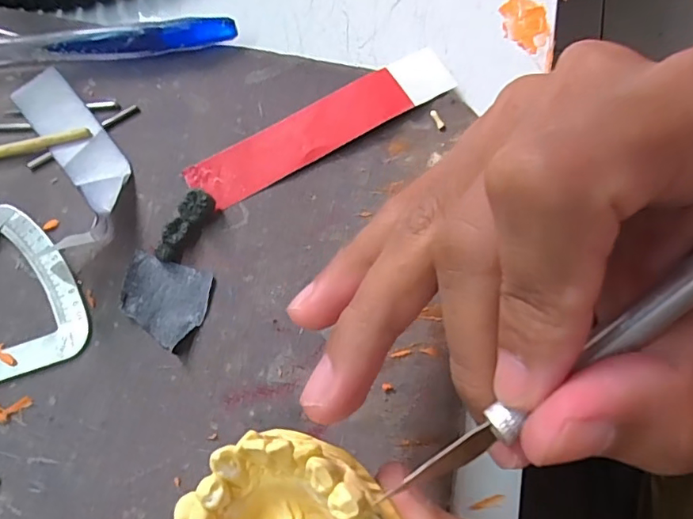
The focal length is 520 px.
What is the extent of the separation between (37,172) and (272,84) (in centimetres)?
9.2

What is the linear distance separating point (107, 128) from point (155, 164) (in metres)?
0.023

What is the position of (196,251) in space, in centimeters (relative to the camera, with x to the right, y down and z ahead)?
(-5.1, -0.3, 17.5)

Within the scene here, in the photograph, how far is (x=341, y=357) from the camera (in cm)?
11.3

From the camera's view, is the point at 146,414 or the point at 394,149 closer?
the point at 146,414

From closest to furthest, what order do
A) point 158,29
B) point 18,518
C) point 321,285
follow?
point 321,285 < point 18,518 < point 158,29

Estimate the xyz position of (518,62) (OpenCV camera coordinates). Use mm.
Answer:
(66, -76, 202)

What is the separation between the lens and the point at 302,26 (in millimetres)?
206

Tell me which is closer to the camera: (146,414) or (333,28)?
(146,414)

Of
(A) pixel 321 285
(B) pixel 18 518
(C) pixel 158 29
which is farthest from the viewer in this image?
(C) pixel 158 29

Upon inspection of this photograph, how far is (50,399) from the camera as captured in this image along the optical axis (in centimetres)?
16.0

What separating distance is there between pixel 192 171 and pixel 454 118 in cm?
9.6

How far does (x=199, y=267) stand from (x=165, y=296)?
0.58 inches

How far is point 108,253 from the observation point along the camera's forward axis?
17.4 centimetres

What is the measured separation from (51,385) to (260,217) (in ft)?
0.281

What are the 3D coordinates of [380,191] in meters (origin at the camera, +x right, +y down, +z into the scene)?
(0.012, -0.024, 0.182)

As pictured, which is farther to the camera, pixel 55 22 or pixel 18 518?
pixel 55 22

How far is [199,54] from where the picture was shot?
0.651 ft

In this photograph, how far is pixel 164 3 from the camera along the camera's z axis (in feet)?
0.691

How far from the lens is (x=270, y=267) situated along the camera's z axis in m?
0.173

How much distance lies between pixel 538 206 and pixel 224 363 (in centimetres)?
11.4

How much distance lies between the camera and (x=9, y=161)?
0.603 feet

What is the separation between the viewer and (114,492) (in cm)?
15.1
